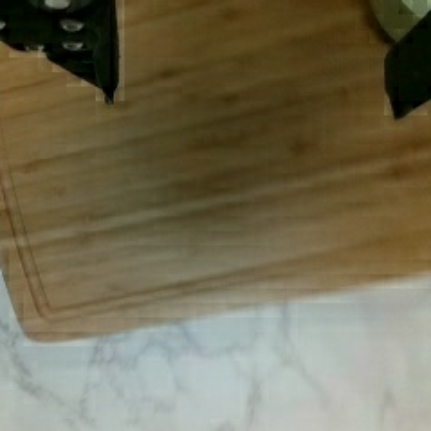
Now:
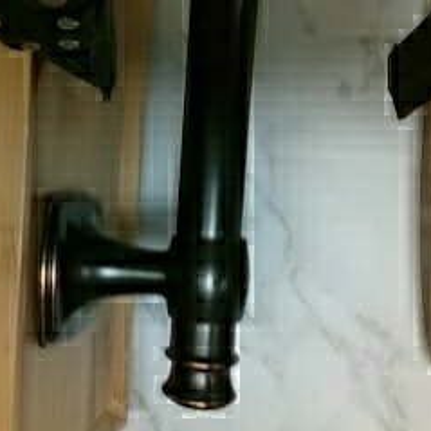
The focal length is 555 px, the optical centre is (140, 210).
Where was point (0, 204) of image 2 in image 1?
out of view
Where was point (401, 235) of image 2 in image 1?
out of view
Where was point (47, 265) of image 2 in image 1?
out of view
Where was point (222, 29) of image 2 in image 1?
out of view
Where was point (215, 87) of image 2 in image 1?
out of view
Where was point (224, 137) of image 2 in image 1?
out of view
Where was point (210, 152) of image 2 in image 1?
out of view
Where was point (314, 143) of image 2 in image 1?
out of view
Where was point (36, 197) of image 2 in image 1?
out of view
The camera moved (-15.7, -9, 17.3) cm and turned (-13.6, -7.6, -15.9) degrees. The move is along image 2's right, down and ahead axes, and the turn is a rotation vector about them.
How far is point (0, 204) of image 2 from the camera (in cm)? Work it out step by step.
Match in image 1: out of view, so can't triangulate
Depth by eye ≈ 15.0 cm
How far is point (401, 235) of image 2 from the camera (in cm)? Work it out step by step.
Match in image 1: out of view, so can't triangulate
Depth by eye ≈ 24.4 cm
